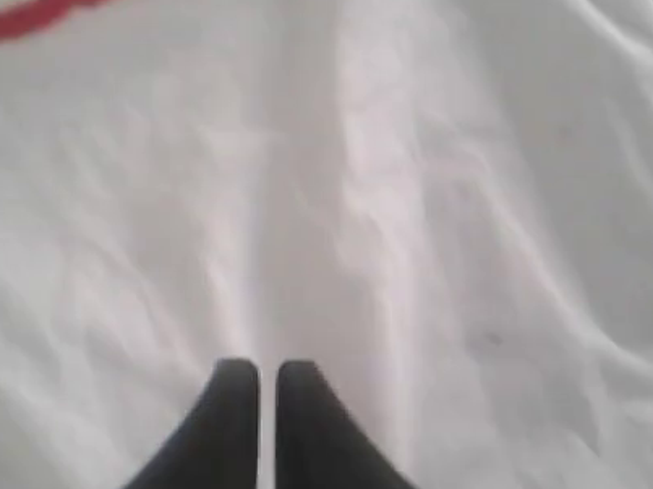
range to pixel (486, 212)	0.318 m
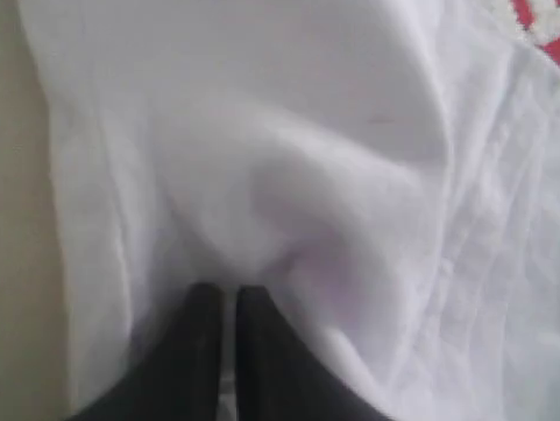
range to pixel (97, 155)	0.119 m
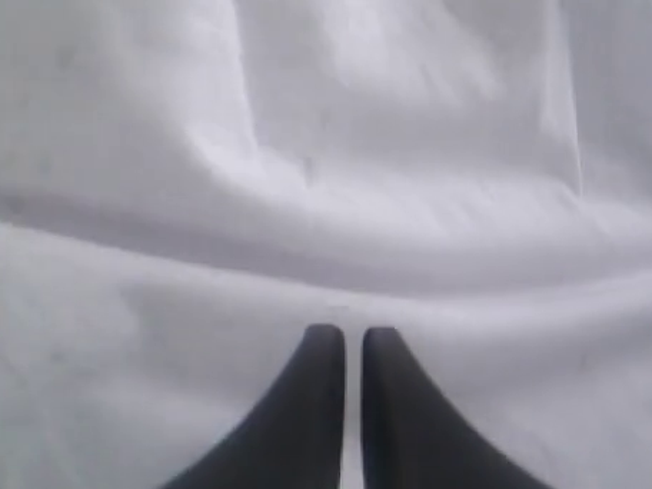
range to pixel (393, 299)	0.237 m
